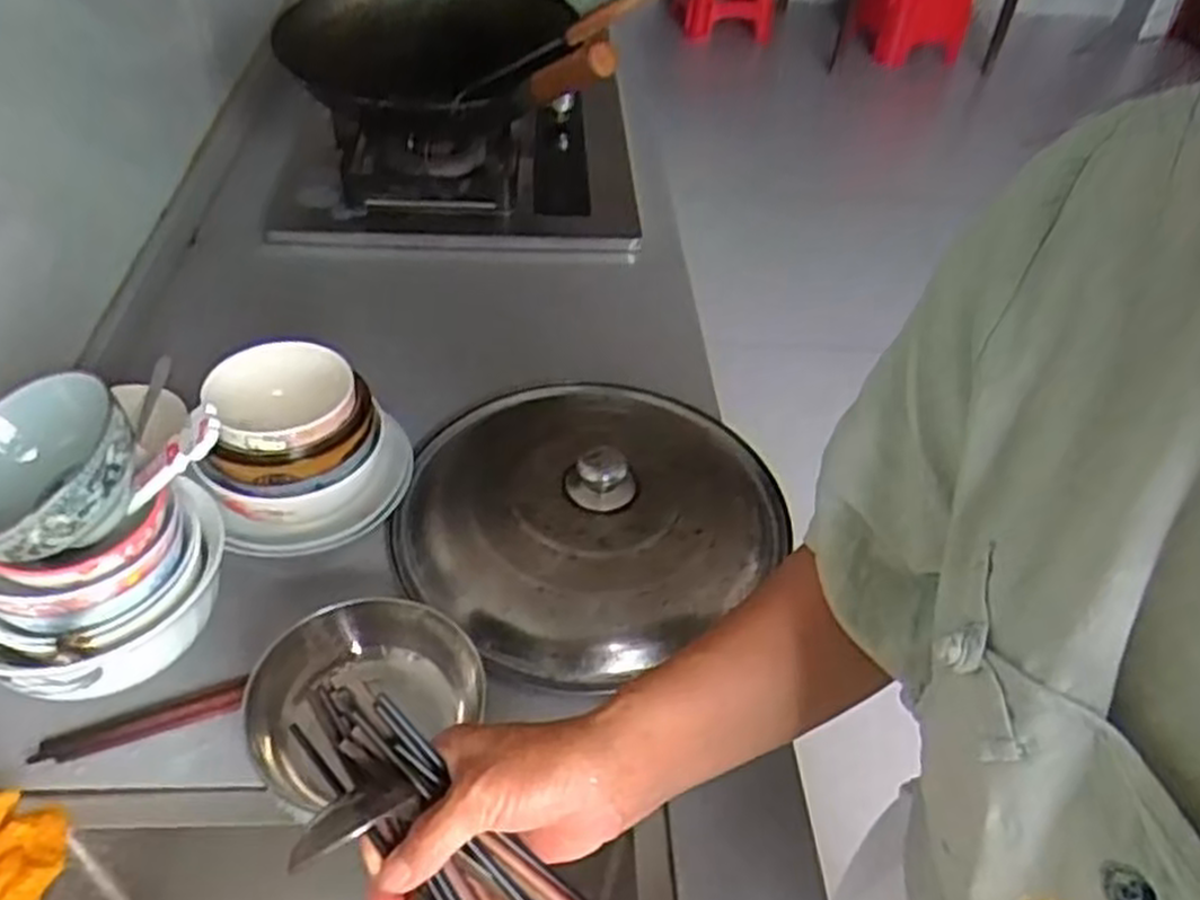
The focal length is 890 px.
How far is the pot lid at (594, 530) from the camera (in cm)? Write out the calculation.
Opposite edges: (389, 537), (791, 537)
Real size ≈ 32.9 cm
Size in pixels = 791 - 389 = 402 px
Depth = focal length × real size / size in pixels = 890 × 32.9 / 402 = 72.8 cm
